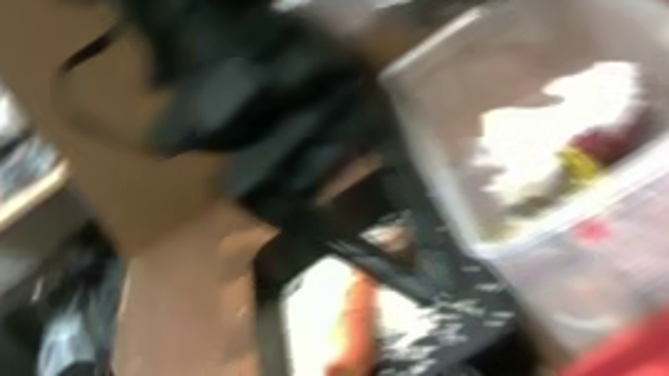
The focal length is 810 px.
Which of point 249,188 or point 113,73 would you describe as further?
point 113,73

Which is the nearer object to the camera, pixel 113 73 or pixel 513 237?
pixel 513 237

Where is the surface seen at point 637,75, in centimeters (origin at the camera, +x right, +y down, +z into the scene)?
(22.5, -8.5, 61.6)

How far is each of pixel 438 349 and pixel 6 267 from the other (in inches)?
76.10

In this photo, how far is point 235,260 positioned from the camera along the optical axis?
848 millimetres

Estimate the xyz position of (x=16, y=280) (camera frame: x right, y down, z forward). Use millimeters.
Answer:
(-900, 259, 2245)

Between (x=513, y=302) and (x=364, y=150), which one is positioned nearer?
(x=364, y=150)

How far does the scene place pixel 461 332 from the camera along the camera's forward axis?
56.3cm

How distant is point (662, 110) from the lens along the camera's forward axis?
1.996 feet

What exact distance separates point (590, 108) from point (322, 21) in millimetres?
374

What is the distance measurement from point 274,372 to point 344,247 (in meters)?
0.355

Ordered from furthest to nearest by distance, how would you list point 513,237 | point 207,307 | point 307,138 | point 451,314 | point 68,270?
point 68,270 > point 207,307 > point 451,314 > point 513,237 > point 307,138

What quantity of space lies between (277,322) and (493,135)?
0.232 meters

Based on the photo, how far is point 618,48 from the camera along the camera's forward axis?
0.676 metres

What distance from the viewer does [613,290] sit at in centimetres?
46.9

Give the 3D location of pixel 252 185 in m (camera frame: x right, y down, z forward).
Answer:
(-0.029, -0.001, 0.280)

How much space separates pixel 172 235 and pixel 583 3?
548 mm

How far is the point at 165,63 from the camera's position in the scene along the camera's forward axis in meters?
0.296

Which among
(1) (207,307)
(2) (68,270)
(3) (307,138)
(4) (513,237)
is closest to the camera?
(3) (307,138)

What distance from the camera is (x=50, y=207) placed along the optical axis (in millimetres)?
1999

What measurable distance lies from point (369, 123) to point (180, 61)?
74 millimetres

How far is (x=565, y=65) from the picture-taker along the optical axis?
72.8 cm

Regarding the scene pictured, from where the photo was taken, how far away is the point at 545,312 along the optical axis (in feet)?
1.575
